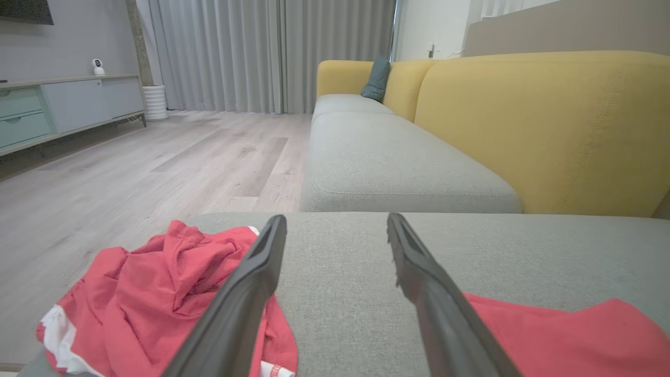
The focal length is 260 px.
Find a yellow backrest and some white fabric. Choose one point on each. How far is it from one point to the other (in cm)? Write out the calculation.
Yellow backrest: at (557, 115), depth ≈ 59.8 cm
White fabric: at (217, 40), depth ≈ 319.9 cm
Offset across the image ≈ 274.5 cm
Depth offset = 319.9 - 59.8 = 260.1 cm
Distance = √(offset across the image² + depth offset²) = √(274.5² + 260.1²) = 378.2 cm
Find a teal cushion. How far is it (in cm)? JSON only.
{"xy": [373, 90], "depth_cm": 229.5}
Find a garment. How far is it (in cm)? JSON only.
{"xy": [115, 329], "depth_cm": 20.5}
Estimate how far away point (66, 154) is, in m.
1.769
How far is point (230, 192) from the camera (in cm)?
132.9
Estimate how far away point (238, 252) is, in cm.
29.5
